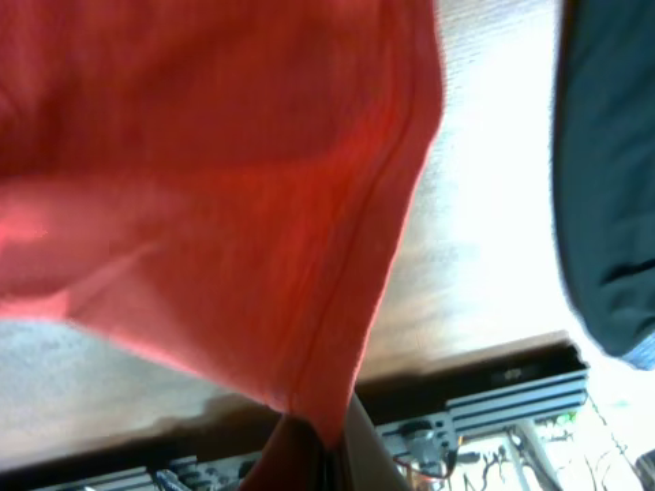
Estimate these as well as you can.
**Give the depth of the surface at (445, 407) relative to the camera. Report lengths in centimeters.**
32 centimeters.

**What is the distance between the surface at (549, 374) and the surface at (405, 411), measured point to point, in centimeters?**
10 centimeters.

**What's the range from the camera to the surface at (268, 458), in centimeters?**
6 centimeters.

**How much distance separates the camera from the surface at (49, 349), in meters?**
0.28 meters.

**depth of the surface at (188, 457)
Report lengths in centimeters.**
35 centimeters.

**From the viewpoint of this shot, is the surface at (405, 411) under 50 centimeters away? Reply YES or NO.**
YES.

